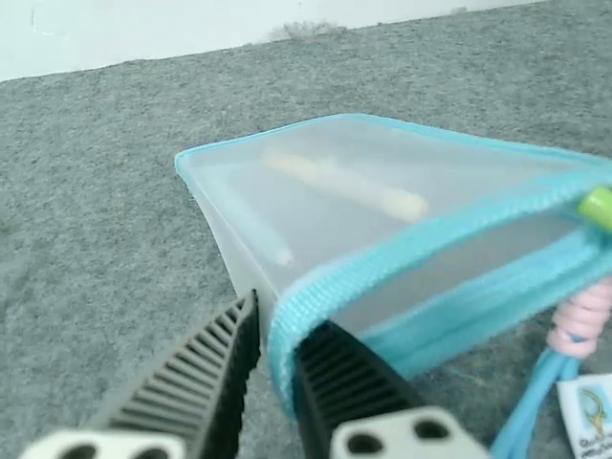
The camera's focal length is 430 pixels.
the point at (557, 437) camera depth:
0.17 meters
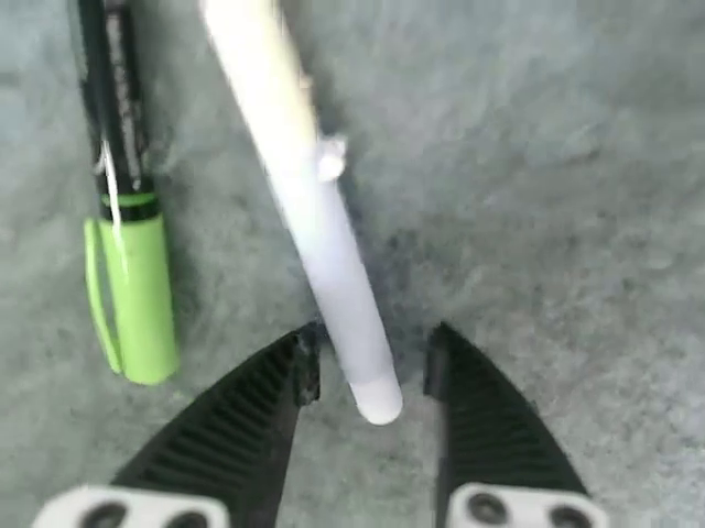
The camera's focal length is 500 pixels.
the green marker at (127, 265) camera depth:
0.10 meters
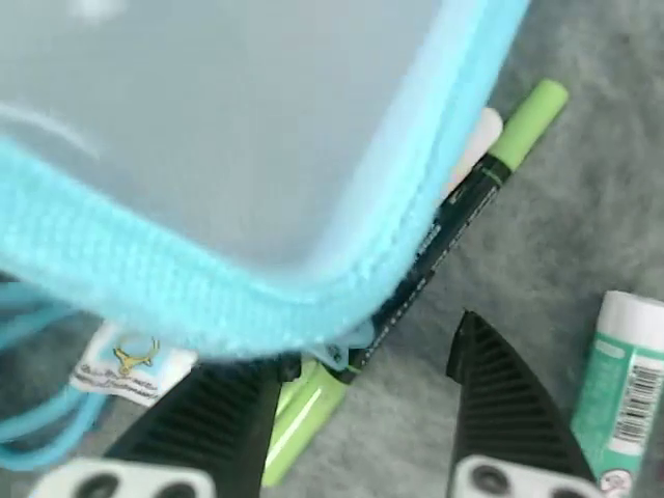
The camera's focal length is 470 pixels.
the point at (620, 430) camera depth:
0.13 meters
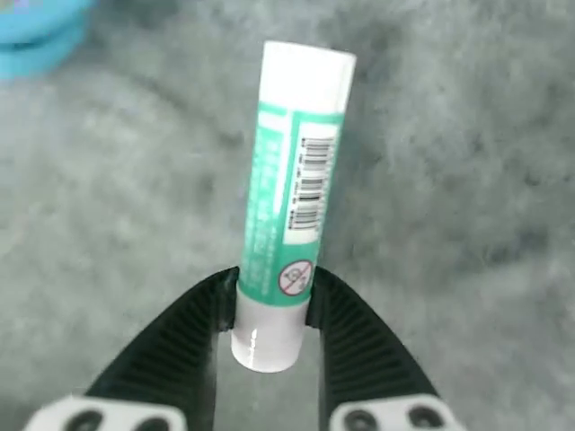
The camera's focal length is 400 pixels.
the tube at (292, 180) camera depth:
0.10 meters
